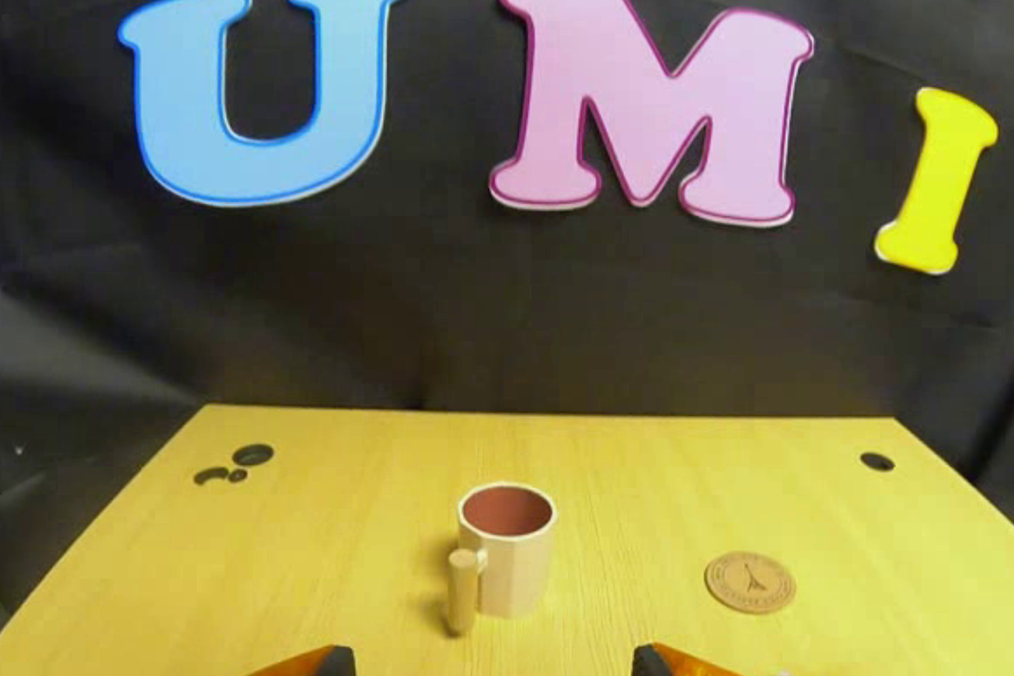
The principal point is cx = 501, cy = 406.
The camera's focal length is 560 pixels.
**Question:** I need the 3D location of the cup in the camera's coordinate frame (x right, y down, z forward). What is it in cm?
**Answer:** [0.5, 9.4, 44.4]

